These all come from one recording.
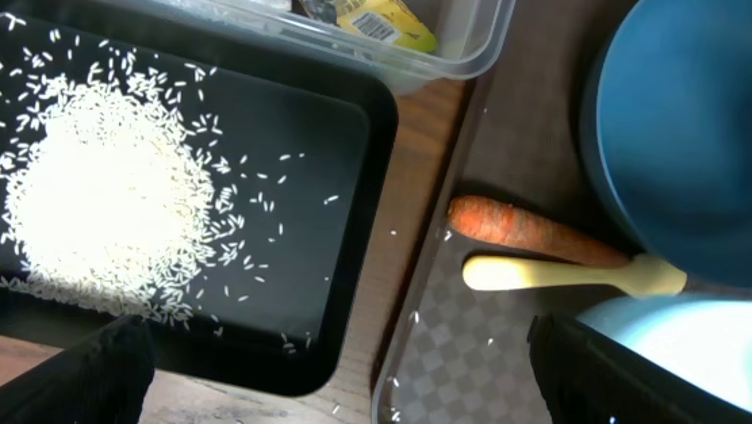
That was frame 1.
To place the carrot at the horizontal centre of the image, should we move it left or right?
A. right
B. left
B
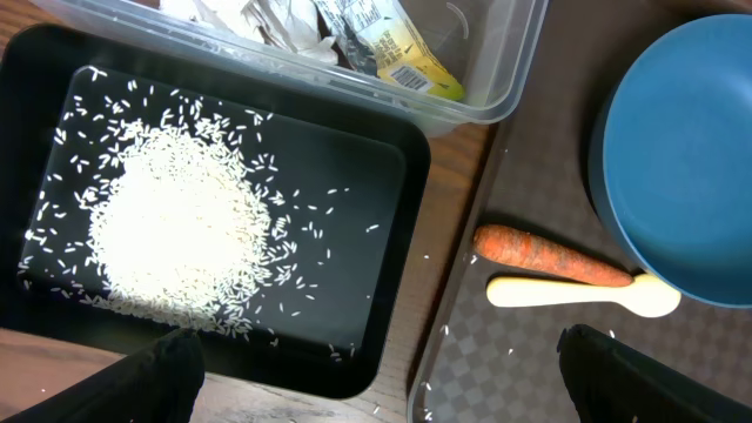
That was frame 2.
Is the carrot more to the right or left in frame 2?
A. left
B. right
B
